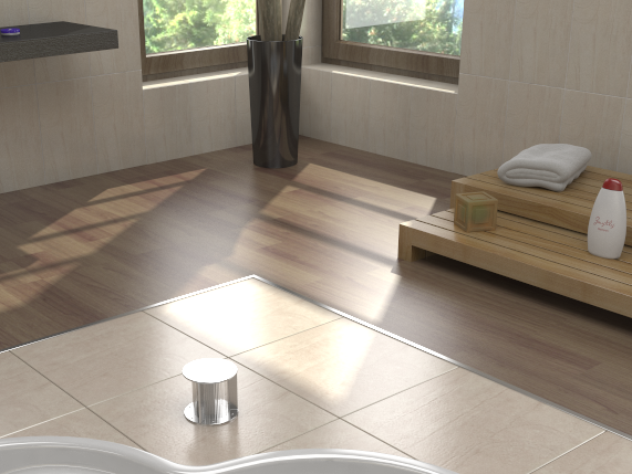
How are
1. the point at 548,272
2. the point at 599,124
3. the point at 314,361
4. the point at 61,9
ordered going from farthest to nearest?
1. the point at 61,9
2. the point at 599,124
3. the point at 548,272
4. the point at 314,361

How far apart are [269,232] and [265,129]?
1091 mm

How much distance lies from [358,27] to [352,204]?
1.51 m

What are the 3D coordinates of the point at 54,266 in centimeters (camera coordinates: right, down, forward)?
(-102, 11, 376)

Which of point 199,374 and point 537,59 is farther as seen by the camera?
point 537,59

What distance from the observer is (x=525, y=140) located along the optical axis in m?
4.74

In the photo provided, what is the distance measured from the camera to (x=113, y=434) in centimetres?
255

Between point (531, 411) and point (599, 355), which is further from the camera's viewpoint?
point (599, 355)

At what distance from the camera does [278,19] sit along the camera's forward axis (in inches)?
201

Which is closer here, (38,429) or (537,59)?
(38,429)

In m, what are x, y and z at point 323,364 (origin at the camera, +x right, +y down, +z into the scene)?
(0.02, 0.39, 2.97)

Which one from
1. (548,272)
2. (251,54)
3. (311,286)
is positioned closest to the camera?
(548,272)

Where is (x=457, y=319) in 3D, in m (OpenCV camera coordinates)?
(0.47, 0.28, 3.31)

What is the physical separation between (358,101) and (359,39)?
403 millimetres

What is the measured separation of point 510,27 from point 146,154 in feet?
6.42

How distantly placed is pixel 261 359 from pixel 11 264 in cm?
132

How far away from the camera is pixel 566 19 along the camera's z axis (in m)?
4.45

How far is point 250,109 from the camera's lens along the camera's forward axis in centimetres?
518

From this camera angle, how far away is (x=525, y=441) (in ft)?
8.38

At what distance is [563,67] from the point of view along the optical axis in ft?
14.8

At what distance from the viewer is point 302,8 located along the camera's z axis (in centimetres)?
496

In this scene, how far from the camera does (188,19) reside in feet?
17.9

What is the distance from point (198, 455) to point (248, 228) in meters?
1.87
